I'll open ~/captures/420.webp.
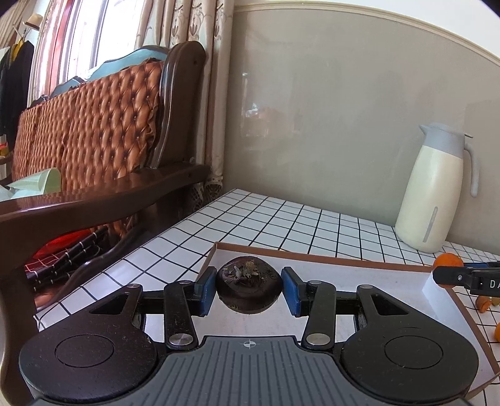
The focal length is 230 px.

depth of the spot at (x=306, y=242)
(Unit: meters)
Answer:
0.408
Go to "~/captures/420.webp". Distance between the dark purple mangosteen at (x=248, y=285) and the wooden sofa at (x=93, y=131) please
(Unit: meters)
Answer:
0.693
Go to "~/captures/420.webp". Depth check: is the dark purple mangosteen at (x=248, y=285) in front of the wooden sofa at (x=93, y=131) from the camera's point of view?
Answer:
Yes.
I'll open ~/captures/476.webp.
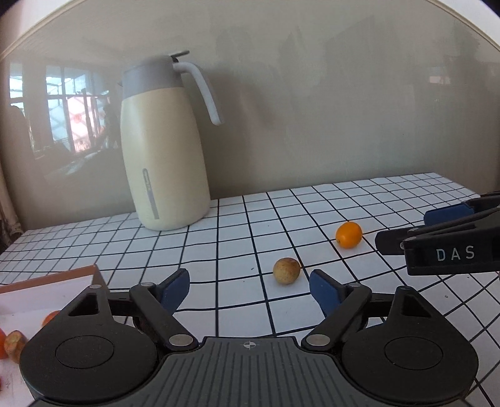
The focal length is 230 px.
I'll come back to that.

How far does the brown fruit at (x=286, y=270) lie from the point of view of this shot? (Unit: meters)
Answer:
0.216
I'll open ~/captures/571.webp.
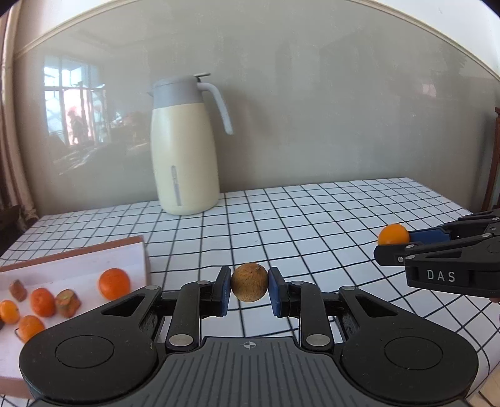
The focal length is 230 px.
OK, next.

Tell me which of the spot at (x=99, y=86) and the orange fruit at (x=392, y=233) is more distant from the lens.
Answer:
spot at (x=99, y=86)
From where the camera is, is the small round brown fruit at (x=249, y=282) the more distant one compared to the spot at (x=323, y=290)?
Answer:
No.
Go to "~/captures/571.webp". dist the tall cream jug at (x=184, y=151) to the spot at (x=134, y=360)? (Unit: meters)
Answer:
0.398
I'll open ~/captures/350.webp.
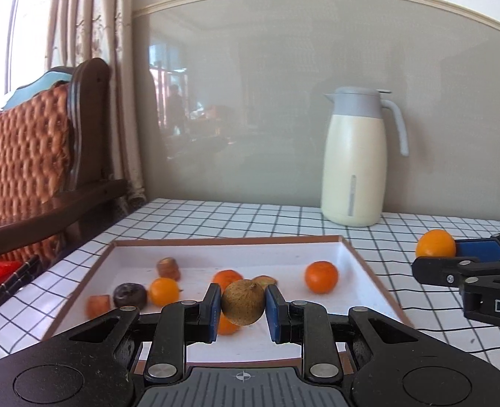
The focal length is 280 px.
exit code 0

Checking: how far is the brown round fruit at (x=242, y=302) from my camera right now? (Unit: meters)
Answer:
0.129
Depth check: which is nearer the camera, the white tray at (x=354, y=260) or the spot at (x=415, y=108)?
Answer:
white tray at (x=354, y=260)
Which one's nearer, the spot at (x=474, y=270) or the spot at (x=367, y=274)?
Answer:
spot at (x=474, y=270)
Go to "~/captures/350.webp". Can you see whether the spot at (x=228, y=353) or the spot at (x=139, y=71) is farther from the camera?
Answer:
spot at (x=139, y=71)
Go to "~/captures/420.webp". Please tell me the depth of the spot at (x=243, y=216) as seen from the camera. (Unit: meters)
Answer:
0.481
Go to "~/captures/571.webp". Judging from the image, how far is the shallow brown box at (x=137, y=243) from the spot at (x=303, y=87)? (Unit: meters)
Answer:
0.499
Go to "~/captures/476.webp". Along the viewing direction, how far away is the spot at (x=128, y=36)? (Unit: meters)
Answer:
0.324
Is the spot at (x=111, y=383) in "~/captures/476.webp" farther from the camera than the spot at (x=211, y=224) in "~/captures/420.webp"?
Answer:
No.
